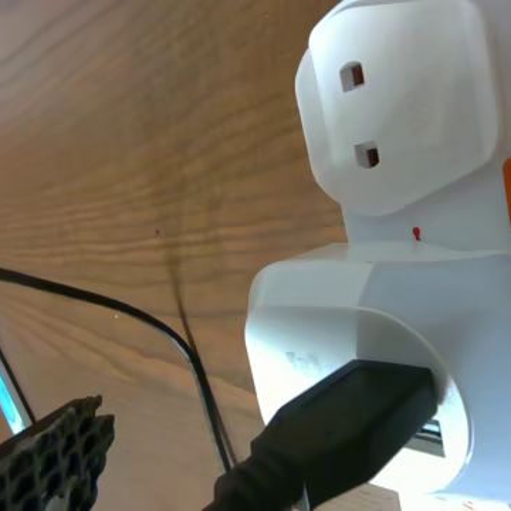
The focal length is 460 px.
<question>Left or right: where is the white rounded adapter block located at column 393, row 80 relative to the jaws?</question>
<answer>right</answer>
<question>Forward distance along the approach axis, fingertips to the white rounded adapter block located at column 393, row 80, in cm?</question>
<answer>4cm</answer>
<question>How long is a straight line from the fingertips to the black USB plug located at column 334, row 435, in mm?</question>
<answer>37mm</answer>
